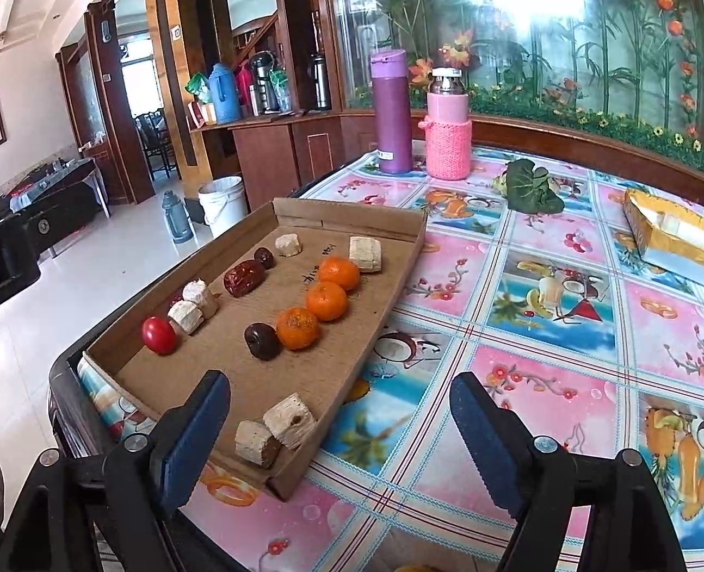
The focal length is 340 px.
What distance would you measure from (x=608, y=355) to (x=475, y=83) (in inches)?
53.40

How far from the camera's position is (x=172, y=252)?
2029mm

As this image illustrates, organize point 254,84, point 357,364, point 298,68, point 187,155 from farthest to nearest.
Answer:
point 187,155 → point 254,84 → point 298,68 → point 357,364

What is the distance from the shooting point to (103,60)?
2.122m

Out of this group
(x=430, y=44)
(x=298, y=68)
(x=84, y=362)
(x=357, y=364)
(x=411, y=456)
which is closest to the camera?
(x=411, y=456)

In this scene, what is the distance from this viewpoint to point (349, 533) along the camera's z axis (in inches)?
5.57

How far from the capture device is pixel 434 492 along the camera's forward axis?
6.18 inches

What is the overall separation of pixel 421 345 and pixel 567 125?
51.50 inches

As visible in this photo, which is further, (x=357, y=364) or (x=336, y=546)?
(x=357, y=364)

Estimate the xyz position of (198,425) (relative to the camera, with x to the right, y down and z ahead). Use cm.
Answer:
(-4.2, 3.9, 8.0)

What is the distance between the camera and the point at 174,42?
148.1 centimetres

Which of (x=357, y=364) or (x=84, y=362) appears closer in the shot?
(x=357, y=364)

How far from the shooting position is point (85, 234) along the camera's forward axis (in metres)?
2.644

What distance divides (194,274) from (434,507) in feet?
0.986

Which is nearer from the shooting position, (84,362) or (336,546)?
(336,546)

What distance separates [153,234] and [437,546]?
279.4 centimetres

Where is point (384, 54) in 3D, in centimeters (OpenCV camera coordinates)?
(5.8, -38.0, 45.0)

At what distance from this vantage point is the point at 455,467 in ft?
0.550

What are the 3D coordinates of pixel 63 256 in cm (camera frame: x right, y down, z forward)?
(-275.4, -28.1, 230.0)

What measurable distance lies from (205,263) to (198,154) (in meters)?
2.038

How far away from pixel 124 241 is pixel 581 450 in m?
3.020

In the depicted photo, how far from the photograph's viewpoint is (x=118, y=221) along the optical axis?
9.044ft

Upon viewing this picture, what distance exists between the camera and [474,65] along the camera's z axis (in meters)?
1.097
